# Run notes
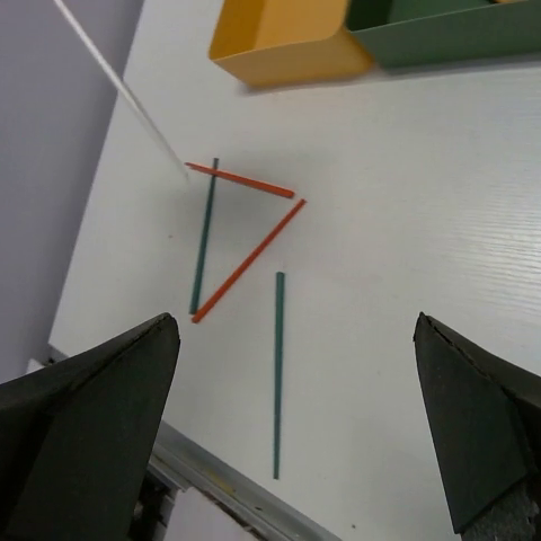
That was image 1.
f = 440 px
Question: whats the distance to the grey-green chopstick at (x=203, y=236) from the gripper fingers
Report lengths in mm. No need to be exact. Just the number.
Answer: 393

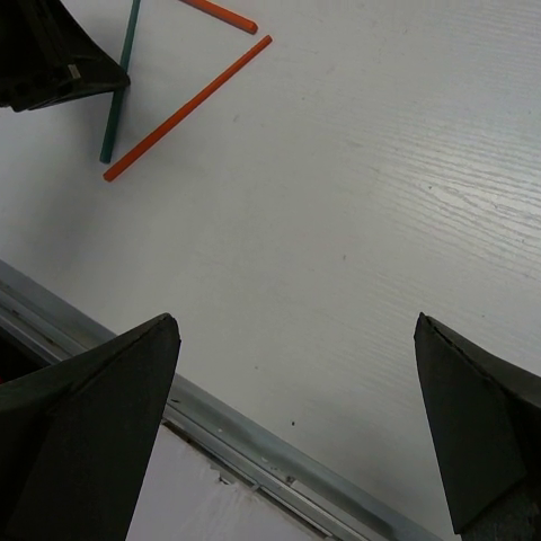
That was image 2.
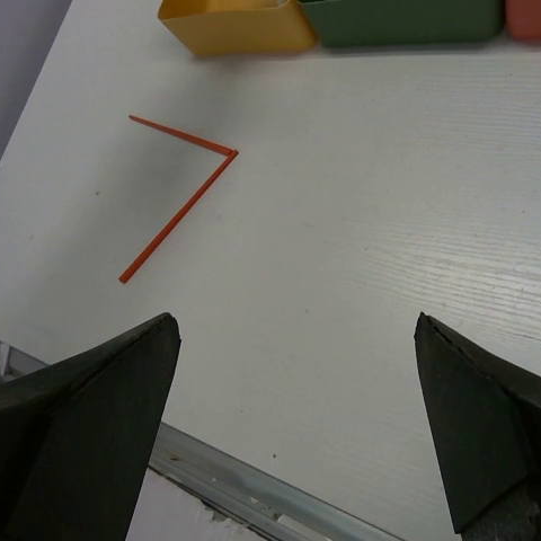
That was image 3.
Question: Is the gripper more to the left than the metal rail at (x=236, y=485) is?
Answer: no

